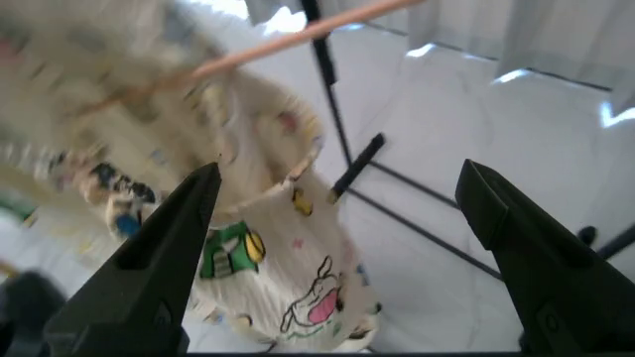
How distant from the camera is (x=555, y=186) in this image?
3.334 ft

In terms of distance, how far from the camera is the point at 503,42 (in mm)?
1138

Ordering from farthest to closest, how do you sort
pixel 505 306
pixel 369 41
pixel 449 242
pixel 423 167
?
pixel 369 41 → pixel 423 167 → pixel 449 242 → pixel 505 306

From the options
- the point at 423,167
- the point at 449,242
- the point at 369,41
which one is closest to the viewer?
the point at 449,242

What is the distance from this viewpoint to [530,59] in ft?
3.84

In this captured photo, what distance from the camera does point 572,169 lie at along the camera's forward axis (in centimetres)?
103.0

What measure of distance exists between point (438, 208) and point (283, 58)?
3.702 feet

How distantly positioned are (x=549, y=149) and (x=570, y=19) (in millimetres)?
412

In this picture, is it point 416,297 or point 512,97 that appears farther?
point 512,97

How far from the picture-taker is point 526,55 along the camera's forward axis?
1163 millimetres

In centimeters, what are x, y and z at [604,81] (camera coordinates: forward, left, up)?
(105.8, -97.5, 32.9)

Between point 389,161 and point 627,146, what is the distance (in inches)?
29.82

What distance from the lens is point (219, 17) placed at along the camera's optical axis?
2035 millimetres

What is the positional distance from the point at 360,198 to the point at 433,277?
0.36 m

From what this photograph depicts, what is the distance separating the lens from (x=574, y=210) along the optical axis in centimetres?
96.6

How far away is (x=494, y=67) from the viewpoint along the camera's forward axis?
49.47 inches

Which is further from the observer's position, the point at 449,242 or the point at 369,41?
the point at 369,41

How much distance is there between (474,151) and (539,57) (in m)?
0.42

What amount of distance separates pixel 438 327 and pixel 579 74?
38.90 inches

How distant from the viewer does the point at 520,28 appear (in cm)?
108.3

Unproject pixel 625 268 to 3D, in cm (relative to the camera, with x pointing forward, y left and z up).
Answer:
(86.7, -85.6, -24.6)

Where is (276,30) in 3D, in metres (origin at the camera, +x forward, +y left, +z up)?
(1.808, 0.223, 0.849)
